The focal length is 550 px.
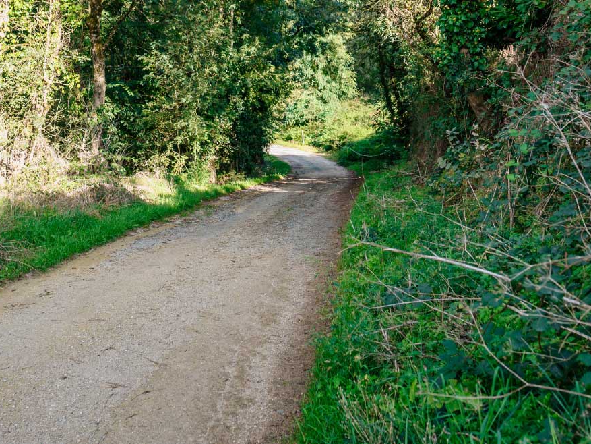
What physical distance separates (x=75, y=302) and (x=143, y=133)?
12.0 metres

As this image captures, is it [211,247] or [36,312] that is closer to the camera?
[36,312]

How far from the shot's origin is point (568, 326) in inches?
113

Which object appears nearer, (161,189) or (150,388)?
(150,388)

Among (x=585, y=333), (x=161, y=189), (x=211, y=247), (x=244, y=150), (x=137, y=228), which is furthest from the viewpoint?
(x=244, y=150)

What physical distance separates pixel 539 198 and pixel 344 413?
2.76 metres

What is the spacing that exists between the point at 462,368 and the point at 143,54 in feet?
54.4

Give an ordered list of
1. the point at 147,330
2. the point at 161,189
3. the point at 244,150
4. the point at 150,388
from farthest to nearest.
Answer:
the point at 244,150, the point at 161,189, the point at 147,330, the point at 150,388

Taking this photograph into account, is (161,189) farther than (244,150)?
No

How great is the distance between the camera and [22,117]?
11979mm

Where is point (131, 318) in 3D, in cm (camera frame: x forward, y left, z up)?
(544, 167, -97)

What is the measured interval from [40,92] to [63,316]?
875cm

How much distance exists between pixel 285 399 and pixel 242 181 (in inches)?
670

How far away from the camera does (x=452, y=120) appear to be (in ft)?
39.4

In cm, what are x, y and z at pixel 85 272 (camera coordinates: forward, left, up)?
(714, 283, -68)

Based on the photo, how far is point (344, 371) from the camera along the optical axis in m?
4.04

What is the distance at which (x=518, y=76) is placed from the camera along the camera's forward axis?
6257 mm

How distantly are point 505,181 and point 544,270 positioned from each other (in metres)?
2.51

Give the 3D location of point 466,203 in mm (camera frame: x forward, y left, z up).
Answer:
(7462, -2267, 247)

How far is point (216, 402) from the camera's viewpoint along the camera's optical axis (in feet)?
12.7

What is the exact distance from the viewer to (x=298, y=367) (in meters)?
4.46

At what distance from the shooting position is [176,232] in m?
10.2

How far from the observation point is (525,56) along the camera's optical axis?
27.8ft
